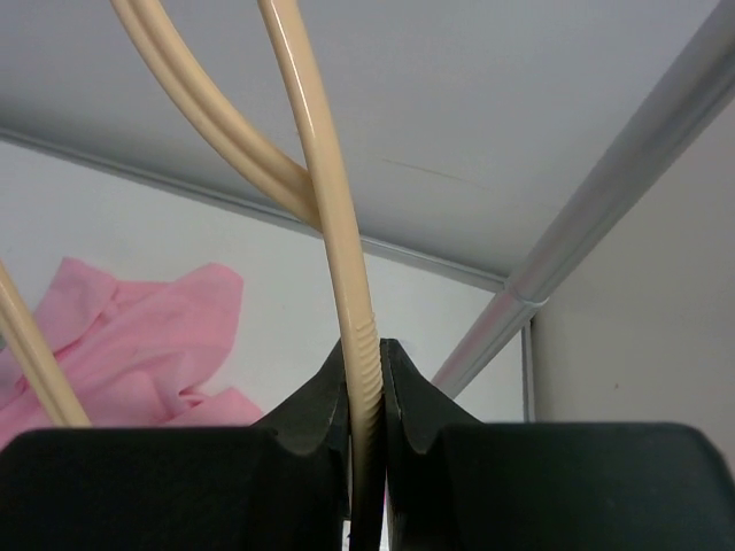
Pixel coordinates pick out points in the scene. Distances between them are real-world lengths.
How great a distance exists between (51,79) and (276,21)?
2.622 ft

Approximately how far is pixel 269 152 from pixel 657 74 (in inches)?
23.77

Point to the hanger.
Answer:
(327, 207)

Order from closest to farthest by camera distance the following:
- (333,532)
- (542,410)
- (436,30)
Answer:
(333,532), (436,30), (542,410)

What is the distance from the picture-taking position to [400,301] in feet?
2.392

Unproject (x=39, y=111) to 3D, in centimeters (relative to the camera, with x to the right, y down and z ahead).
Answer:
(-54.8, -27.6, 72.7)

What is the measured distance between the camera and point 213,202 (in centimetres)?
73.6

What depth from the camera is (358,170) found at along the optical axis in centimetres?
71.9

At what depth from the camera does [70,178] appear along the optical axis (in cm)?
68.5

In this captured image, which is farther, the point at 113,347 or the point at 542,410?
the point at 542,410

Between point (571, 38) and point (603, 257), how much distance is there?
30.1 cm

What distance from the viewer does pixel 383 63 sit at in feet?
1.900

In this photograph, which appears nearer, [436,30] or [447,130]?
[436,30]

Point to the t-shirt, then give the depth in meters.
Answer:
[125, 334], 0.555 meters

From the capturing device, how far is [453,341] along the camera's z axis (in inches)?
28.10

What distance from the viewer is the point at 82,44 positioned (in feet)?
2.049

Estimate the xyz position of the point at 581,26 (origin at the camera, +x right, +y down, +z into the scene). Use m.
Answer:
(0.231, -0.286, 0.502)

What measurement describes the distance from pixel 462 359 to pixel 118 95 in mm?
682

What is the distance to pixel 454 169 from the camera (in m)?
0.688
